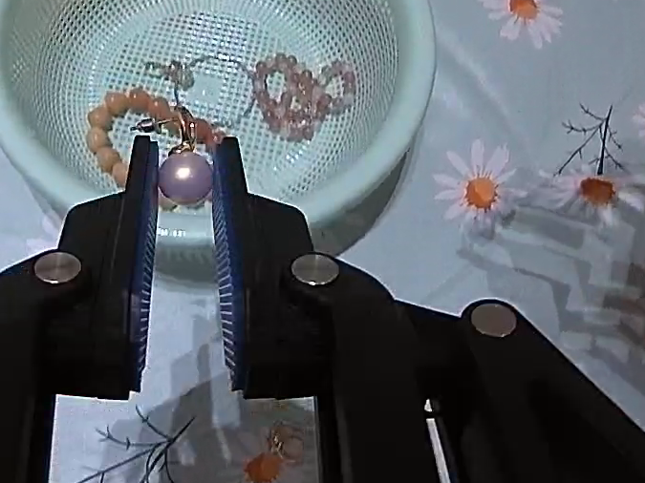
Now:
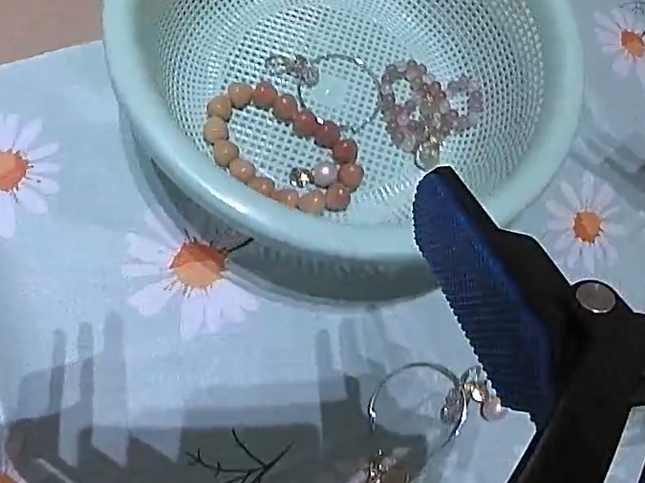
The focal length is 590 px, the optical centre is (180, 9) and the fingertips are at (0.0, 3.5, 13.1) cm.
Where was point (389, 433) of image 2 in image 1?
[284, 405]
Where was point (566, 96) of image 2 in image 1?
[414, 71]
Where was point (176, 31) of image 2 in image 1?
[57, 52]
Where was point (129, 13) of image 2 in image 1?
out of view
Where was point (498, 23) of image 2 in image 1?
[361, 8]
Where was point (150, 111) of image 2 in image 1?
[14, 134]
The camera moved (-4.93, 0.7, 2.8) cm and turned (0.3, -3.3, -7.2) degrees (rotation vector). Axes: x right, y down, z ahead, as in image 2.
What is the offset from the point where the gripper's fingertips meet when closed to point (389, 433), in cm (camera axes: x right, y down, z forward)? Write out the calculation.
Same point in image 1: (284, 405)
Lens distortion: too large to triangulate
Estimated depth: about 18.3 cm
Right of the camera: about 8.5 cm
Down from the camera: about 17.4 cm
Offset = (right, down, depth) - fingertips = (8.5, 17.4, 18.3) - (0.0, 3.5, 13.1) = (8.5, 13.9, 5.2) cm
Between the fingers? no
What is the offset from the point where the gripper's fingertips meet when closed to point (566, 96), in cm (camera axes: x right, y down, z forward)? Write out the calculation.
Same point in image 1: (414, 71)
Lens distortion: too large to triangulate
Estimated depth: about 20.2 cm
Right of the camera: about 15.8 cm
Down from the camera: about 3.6 cm
Offset = (right, down, depth) - fingertips = (15.8, 3.6, 20.2) - (0.0, 3.5, 13.1) = (15.8, 0.1, 7.1) cm
Between the fingers? no
